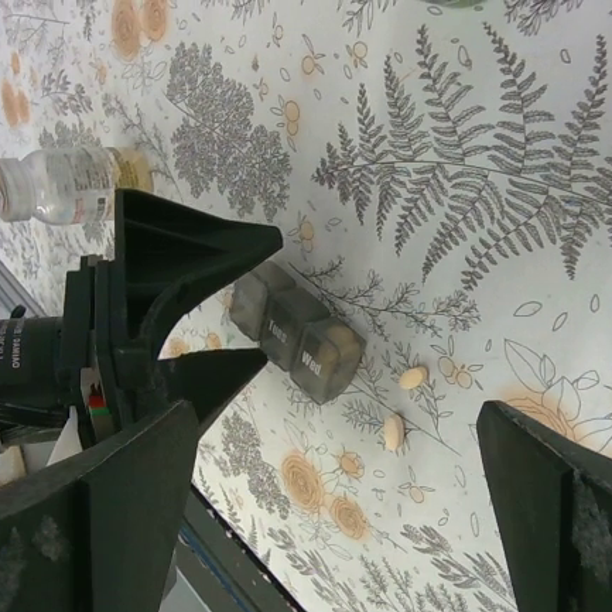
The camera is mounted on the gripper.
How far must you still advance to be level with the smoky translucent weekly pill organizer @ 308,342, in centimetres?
10 cm
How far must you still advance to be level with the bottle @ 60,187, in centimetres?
23 cm
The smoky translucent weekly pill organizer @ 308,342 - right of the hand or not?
No
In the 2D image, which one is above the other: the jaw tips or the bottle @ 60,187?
The bottle @ 60,187
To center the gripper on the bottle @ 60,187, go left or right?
Left
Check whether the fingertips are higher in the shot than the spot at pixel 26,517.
Yes
